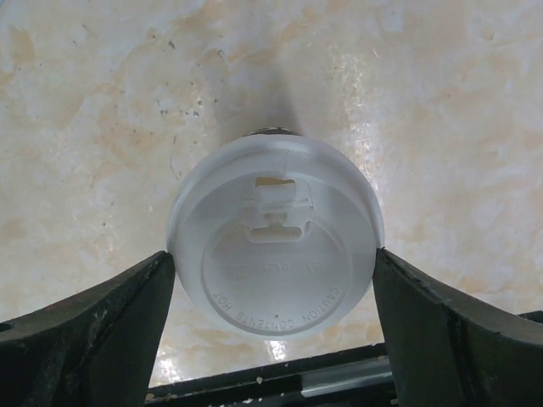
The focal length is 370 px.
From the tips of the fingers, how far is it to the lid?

1.6 centimeters.

